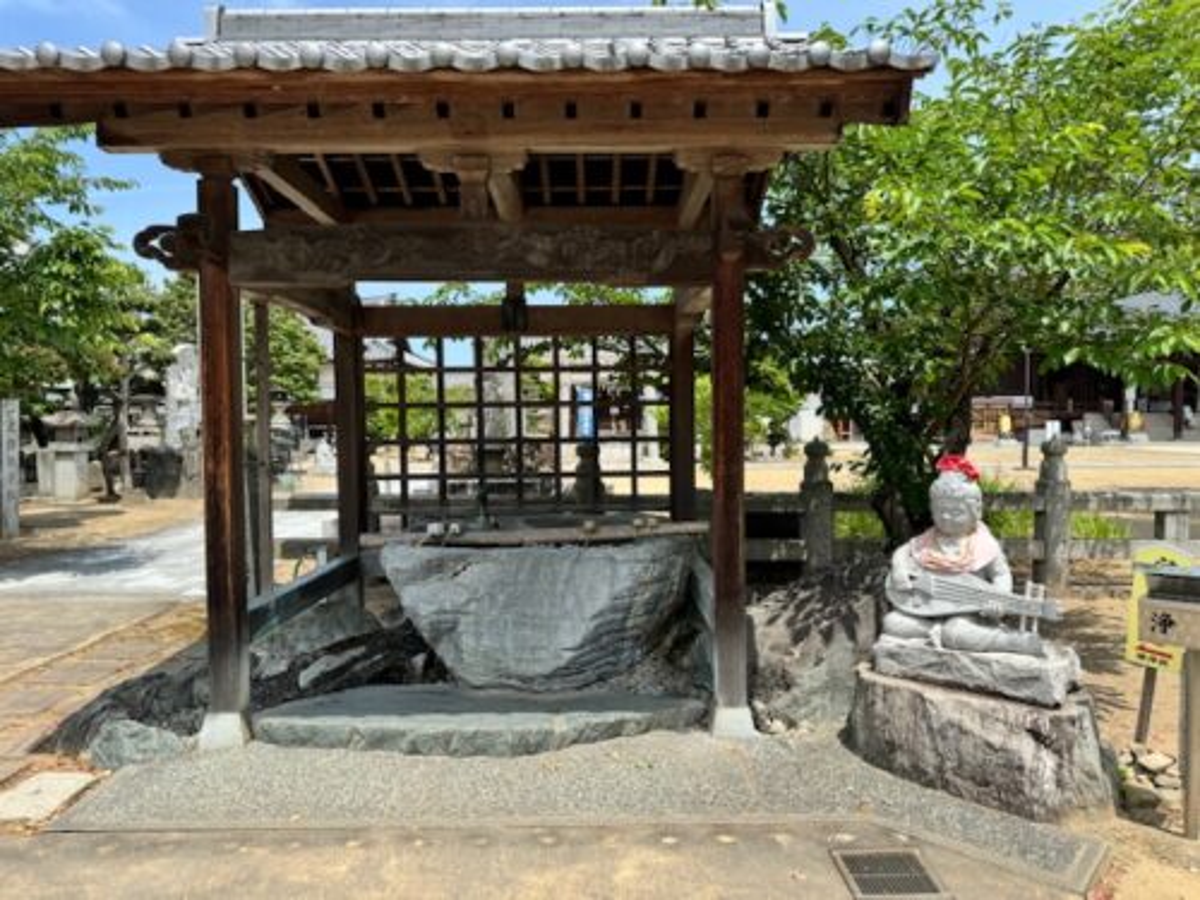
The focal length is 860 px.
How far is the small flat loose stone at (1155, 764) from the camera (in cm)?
447.7
